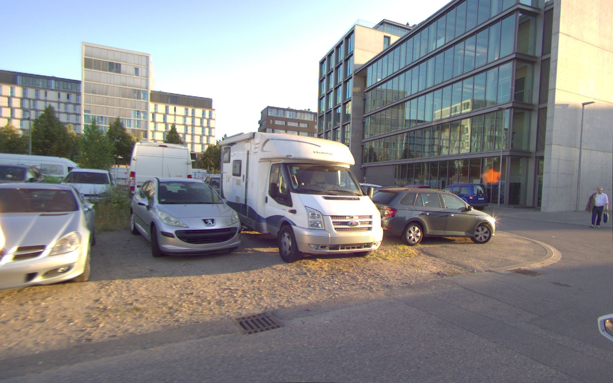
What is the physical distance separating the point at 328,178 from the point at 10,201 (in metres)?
6.33

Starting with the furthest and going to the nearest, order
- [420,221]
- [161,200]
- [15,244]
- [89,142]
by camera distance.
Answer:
[89,142] > [420,221] > [161,200] > [15,244]

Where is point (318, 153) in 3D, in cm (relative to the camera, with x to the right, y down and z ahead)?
(20, -82, 672)

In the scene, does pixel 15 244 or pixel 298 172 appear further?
pixel 298 172

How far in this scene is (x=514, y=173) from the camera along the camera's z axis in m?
25.3

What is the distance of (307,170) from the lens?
9.11 meters

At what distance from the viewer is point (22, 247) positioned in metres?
3.89

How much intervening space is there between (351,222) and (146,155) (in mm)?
8389

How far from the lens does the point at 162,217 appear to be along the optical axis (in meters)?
5.94

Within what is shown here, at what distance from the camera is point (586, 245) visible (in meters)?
9.25

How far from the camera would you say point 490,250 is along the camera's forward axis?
785 cm

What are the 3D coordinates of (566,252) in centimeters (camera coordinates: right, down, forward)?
(662, 146, 808)

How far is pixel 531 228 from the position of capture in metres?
12.9

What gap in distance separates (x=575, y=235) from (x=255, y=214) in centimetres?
1164

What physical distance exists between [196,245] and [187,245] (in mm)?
166

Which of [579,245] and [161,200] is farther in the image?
[579,245]

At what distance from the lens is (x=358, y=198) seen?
632 cm

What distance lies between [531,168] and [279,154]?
2497 centimetres

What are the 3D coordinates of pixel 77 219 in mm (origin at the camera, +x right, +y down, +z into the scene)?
(-3457, 370, 4689)

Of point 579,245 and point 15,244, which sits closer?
point 15,244

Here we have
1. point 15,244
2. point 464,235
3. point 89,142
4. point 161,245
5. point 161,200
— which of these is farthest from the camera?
point 89,142

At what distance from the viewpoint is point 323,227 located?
5631mm

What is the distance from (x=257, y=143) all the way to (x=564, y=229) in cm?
1295
